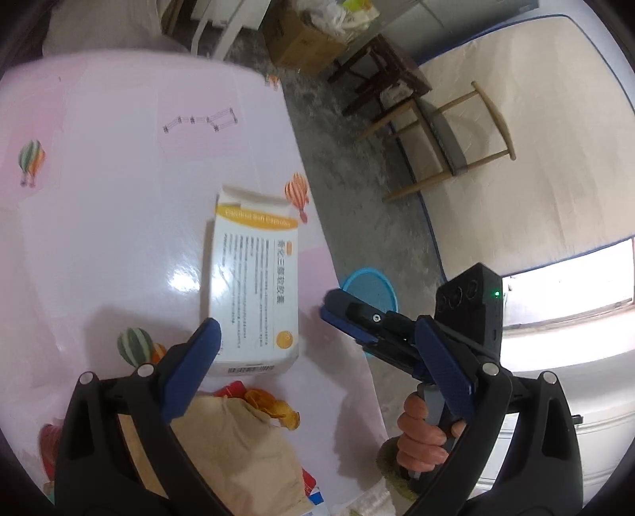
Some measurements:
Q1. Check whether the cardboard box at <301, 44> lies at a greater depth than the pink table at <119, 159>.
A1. Yes

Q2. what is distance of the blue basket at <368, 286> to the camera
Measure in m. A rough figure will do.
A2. 0.75 m

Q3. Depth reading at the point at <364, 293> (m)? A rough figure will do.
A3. 0.78 m

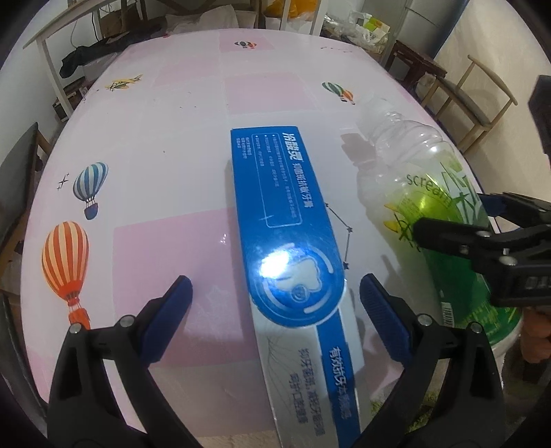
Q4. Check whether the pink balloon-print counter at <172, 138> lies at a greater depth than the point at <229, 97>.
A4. No

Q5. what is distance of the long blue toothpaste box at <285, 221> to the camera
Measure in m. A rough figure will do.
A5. 0.10 m

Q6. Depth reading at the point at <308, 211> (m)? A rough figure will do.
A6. 0.10 m

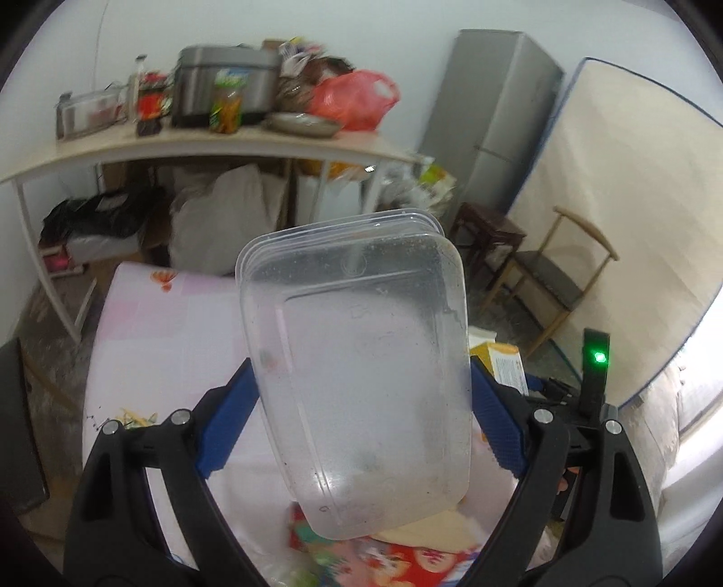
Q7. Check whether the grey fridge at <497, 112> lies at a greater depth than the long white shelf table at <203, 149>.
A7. Yes

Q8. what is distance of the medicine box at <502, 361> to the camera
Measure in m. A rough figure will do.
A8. 0.29 m

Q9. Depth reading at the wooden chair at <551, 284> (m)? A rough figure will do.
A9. 1.04 m

